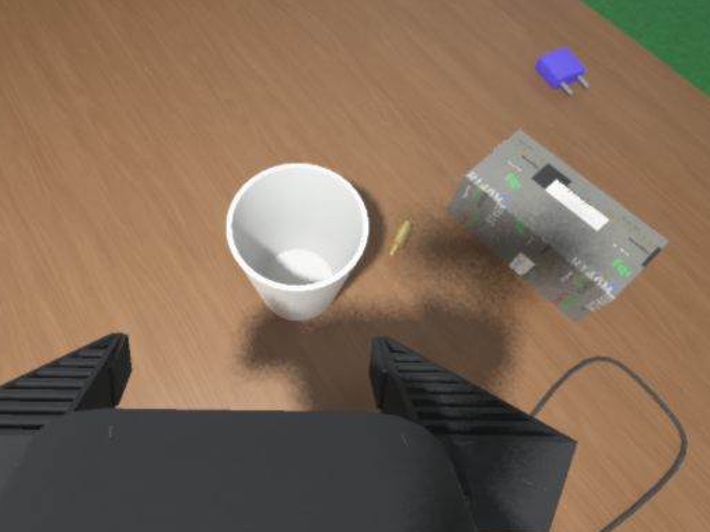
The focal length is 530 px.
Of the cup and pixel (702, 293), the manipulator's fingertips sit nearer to the cup.
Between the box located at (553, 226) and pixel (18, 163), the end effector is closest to the box.
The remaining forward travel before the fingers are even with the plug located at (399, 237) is 0.267 m.
